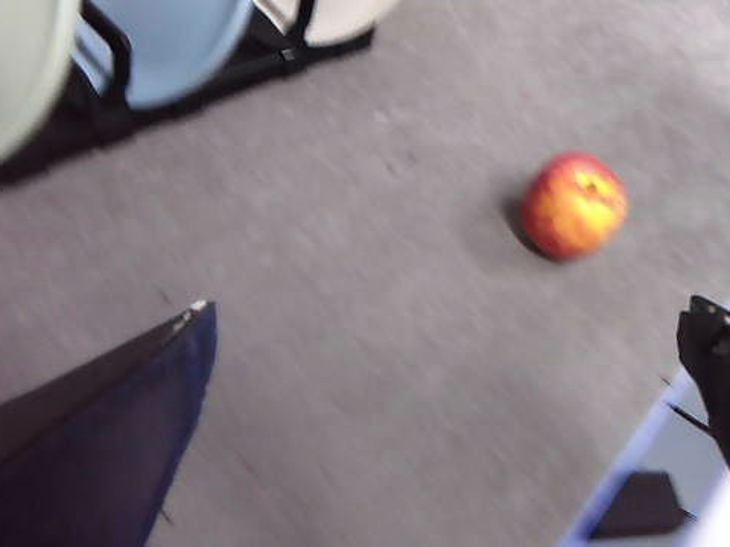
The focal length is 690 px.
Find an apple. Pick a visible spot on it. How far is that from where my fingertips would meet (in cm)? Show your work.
Where the fingertips would meet: at (452, 323), depth ≈ 13.3 cm
Apple: at (574, 205), depth ≈ 48.9 cm
Forward = object depth - fingertip depth = 48.9 - 13.3 = 35.6 cm
Right of the fingertips ≈ 8.6 cm
Down from the fingertips ≈ -1.1 cm
Straight-line distance = sqrt(forward^2 + right^2 + down^2) = sqrt(35.6^2 + 8.6^2 + (-1.1)^2) = 36.6 cm
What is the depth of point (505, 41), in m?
0.714
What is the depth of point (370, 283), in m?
0.460
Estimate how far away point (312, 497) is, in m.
0.362
